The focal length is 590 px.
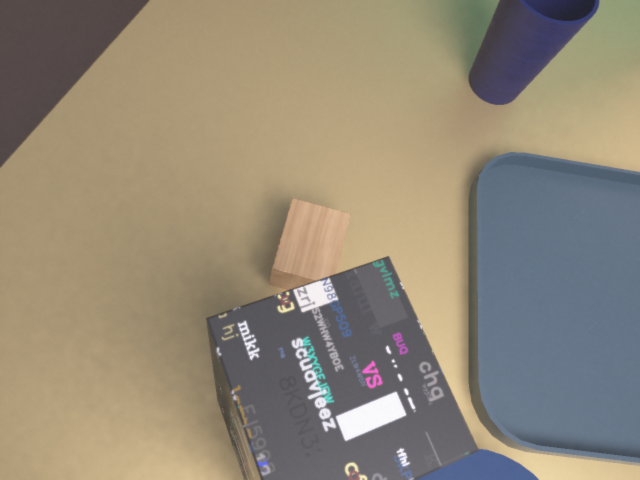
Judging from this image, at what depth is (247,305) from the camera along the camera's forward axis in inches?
7.90

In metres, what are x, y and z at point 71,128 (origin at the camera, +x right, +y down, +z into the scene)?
(-0.184, -0.082, 0.435)

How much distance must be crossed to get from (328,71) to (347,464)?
14.55 inches

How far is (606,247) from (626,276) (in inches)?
1.02

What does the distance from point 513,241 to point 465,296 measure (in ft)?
0.199

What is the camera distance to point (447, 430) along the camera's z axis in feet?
0.635

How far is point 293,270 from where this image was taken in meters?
0.380

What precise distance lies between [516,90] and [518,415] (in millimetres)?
256

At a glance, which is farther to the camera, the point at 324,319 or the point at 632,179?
the point at 632,179

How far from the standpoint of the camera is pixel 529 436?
1.283 feet

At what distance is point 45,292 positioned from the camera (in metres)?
0.386

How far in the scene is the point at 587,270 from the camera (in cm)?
44.6

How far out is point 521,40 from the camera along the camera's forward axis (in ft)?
1.393

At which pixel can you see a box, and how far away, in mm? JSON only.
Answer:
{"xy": [335, 383], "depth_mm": 194}

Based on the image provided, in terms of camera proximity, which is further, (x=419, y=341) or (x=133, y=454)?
(x=133, y=454)

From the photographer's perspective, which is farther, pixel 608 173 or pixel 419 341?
pixel 608 173

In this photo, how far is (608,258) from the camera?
453mm

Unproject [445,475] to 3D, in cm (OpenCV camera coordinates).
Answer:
(7.0, 13.2, 33.0)
